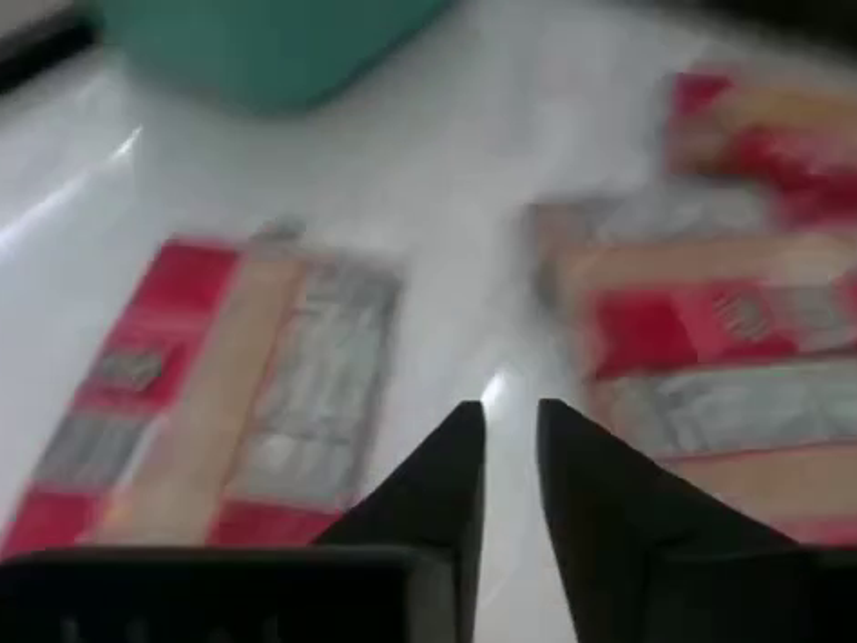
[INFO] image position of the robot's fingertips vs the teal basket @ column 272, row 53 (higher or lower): lower
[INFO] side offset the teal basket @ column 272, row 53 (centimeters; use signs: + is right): -10
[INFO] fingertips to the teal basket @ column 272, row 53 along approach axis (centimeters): 22
